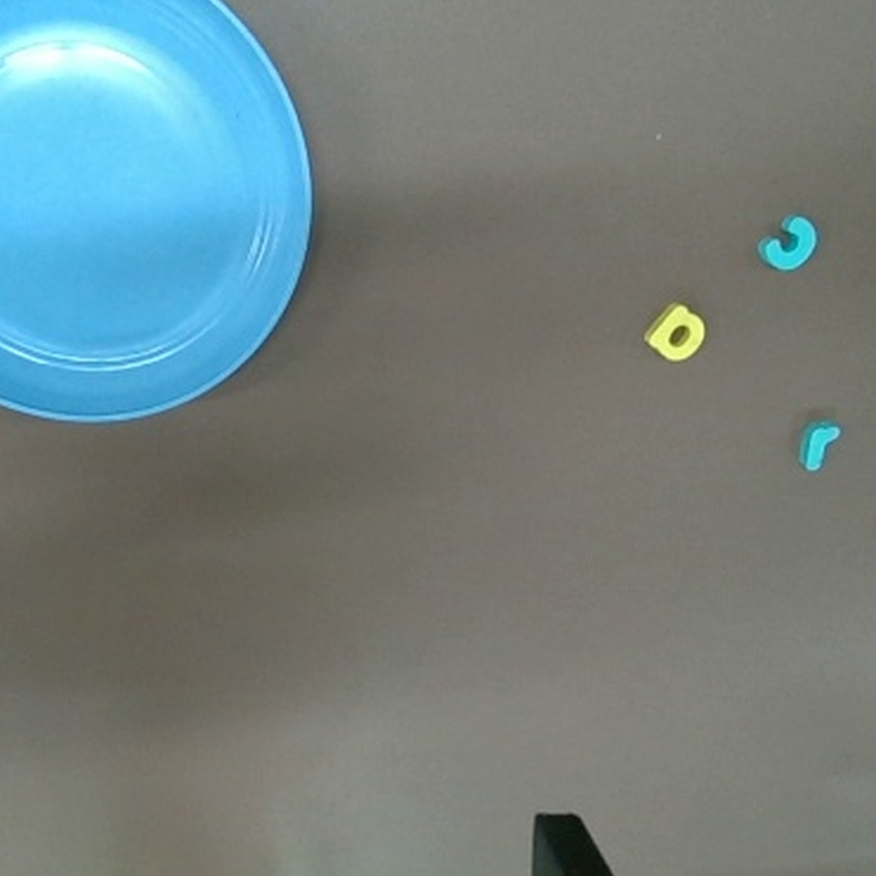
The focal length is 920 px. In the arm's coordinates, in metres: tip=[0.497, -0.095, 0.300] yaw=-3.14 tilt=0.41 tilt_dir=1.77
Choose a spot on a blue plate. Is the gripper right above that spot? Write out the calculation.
Blue plate: at (67, 171)
Where the gripper would land: (242, 333)
Error right in the picture: about -0.071 m
Error up in the picture: about 0.070 m
Picture right, in the arm's axes = (cos(yaw), sin(yaw)) = (cos(-3.14), sin(-3.14)) = (-1.000, -0.002)
Picture up, in the arm's axes = (-sin(yaw), cos(yaw)) = (0.002, -1.000)
Move = error right * picture right + error up * picture up = -0.071 * (-1.000, -0.002) + 0.070 * (0.002, -1.000) = (0.071, -0.070) m
Target = tip + move = (0.497, -0.095) + (0.071, -0.070) = (0.568, -0.165) m
Length of the move = sqrt(0.071^2 + (-0.070)^2) = 0.100 m
Lined up (within 0.02 m)? 0.100 >= 0.02, so no
